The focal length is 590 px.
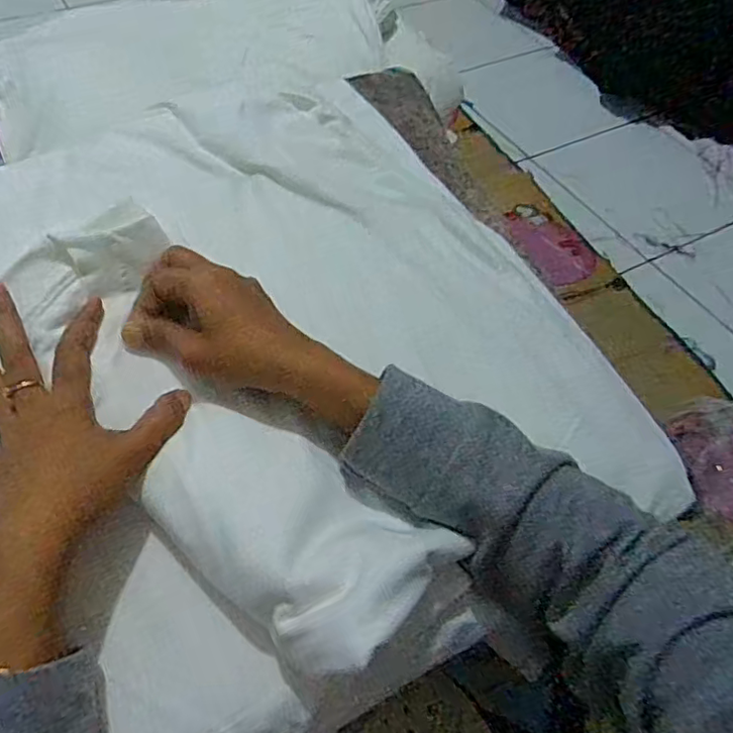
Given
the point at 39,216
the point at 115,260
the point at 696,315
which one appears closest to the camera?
the point at 115,260

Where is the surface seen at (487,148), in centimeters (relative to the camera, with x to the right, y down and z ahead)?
(21.6, -39.2, 109.7)

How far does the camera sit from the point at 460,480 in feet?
1.12

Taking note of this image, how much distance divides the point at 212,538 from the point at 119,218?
0.716 feet

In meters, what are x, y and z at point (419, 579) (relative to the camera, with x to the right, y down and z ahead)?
(0.028, 0.112, 0.312)

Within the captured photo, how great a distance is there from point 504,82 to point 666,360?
3.334 feet

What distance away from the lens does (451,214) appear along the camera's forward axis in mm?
479

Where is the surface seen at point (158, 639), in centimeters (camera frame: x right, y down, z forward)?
(-11.7, 15.3, 32.3)

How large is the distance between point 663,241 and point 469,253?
2.311ft

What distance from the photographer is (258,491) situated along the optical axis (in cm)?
33.1

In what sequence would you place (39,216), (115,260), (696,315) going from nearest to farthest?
1. (115,260)
2. (39,216)
3. (696,315)

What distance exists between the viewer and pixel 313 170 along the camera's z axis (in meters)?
0.47

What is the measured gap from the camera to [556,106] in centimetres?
145.8

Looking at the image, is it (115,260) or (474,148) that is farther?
(474,148)

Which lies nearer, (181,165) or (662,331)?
(181,165)

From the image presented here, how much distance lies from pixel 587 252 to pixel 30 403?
33.93 inches

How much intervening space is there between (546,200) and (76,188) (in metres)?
0.81

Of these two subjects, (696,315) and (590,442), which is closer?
(590,442)

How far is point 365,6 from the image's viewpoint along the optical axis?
2.946ft

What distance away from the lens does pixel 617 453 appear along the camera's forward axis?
408mm

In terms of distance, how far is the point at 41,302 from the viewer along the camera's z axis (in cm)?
36.3

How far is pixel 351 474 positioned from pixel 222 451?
0.08m

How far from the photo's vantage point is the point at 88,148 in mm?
463
